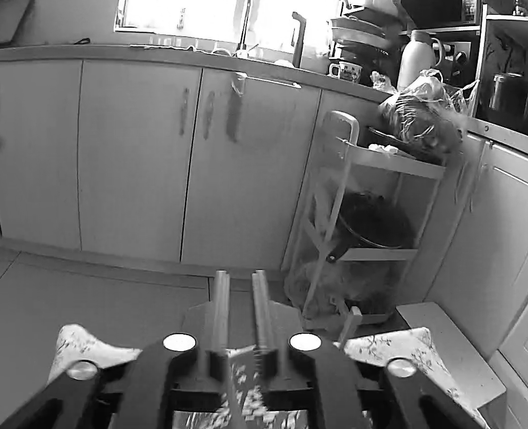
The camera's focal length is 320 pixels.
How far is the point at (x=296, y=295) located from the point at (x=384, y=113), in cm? That's roughly 61.8 centimeters.
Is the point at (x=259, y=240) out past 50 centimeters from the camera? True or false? True
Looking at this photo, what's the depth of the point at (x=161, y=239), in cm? About 103.0 centimeters.
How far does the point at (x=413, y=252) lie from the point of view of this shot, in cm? 92.4 centimeters or so.
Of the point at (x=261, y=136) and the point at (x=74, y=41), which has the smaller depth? Should be the point at (x=261, y=136).
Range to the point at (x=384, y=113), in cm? Roughly 84.5 centimeters from the viewpoint.
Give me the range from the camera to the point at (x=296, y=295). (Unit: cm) Around 98.2 centimeters.
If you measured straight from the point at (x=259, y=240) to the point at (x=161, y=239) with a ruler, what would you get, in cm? It's about 33.4 centimeters.
